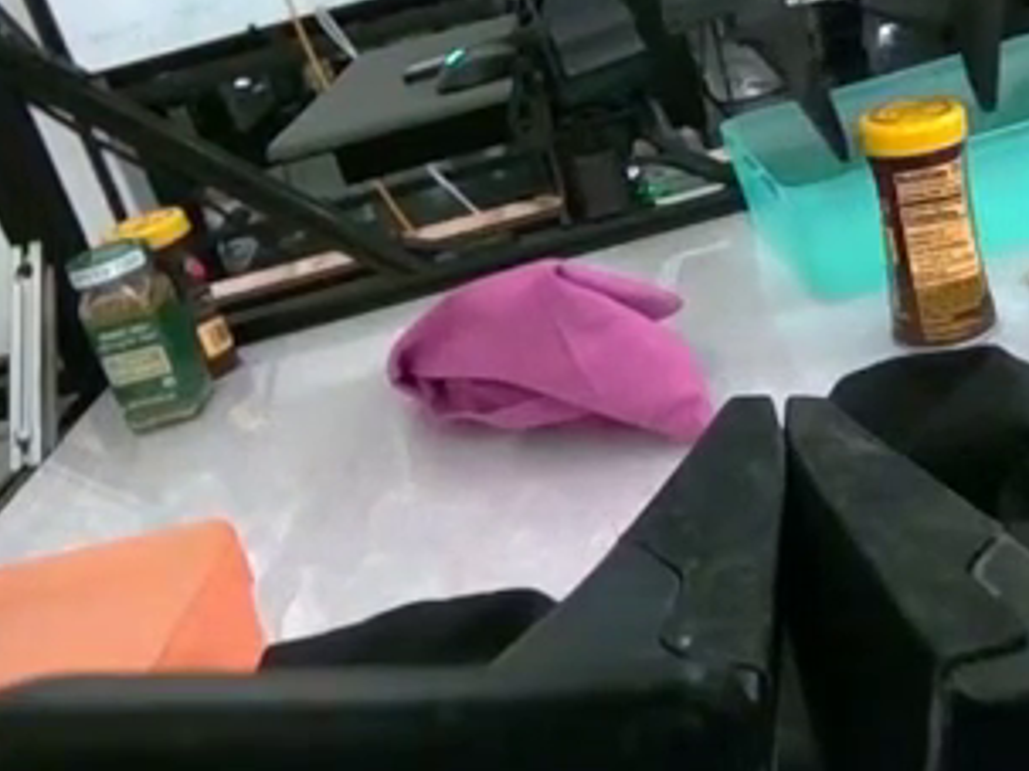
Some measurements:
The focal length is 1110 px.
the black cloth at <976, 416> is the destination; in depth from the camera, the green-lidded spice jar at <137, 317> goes closer
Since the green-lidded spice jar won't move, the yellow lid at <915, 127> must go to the left in the image to meet it.
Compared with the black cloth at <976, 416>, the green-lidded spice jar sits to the left in the photo.
